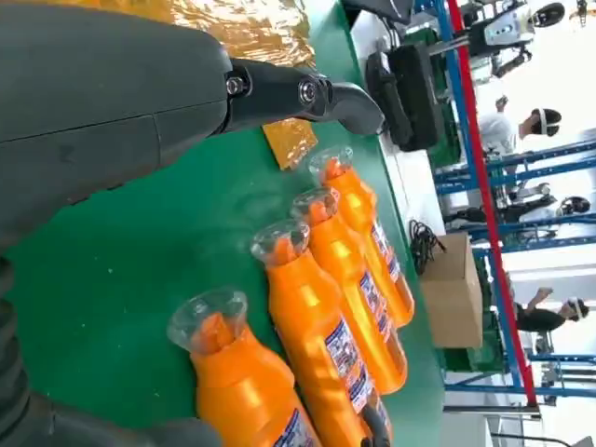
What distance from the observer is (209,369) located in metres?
0.30

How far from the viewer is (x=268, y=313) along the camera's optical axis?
1.434 feet

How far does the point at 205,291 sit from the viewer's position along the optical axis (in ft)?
1.16

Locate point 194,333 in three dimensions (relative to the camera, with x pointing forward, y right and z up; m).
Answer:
(0.288, -0.076, -0.081)

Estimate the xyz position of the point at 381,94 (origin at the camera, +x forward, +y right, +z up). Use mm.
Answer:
(914, 189, 294)

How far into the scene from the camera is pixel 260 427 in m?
0.29

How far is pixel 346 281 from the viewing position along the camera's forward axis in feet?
1.60

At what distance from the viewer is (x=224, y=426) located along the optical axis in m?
0.29

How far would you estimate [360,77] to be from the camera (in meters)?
0.90

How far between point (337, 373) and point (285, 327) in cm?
7.5

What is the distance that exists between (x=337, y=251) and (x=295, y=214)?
69mm

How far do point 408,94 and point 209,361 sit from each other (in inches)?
34.64

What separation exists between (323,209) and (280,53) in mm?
234

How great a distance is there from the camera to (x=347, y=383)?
426 mm

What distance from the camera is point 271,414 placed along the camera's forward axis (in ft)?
0.99

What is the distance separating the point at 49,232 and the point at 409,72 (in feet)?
3.08

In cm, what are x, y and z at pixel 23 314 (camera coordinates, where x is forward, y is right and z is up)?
(21.6, -15.4, -5.1)
